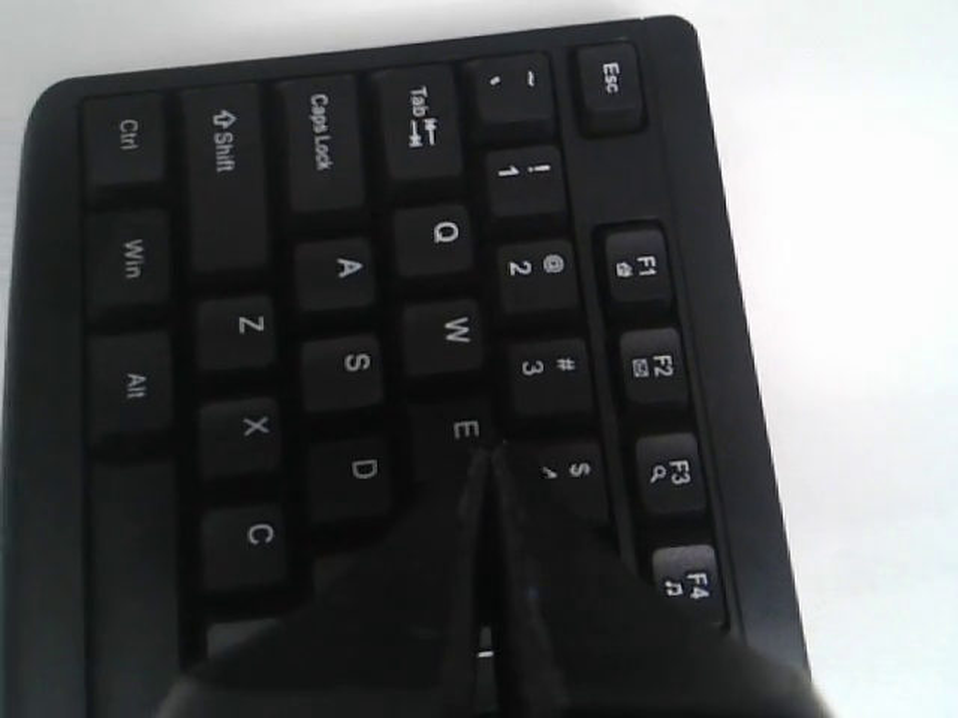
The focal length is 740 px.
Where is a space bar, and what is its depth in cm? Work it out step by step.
Pixel: (135, 614)
Edges: (92, 590), (175, 590)
Apparent span = 175 - 92 = 83 px
True span ≈ 1.5 cm
Depth = focal length · true span / apparent span = 740 · 1.5 / 83 = 13.4 cm
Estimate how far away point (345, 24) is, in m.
0.161
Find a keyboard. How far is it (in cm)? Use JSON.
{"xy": [307, 277], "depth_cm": 13.8}
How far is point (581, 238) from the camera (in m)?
0.141
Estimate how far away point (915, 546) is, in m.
0.142
